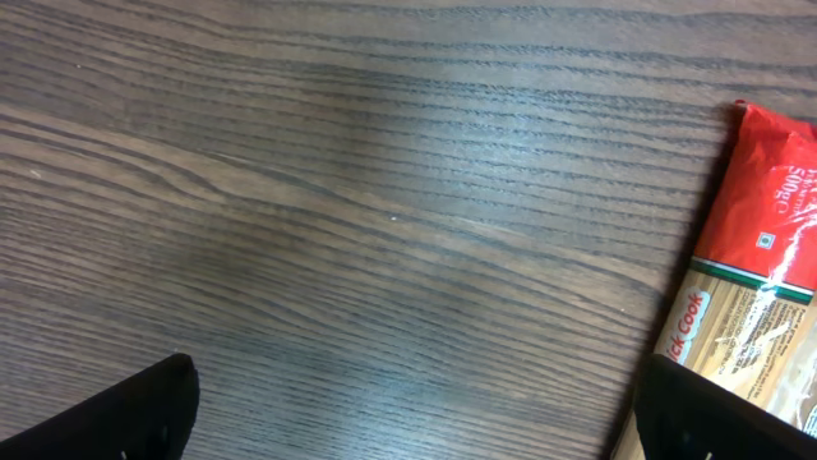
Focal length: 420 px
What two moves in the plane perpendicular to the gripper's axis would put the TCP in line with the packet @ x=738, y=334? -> It's 0.126 metres right and 0.031 metres down.
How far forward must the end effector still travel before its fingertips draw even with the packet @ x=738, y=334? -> Approx. 0.053 metres.
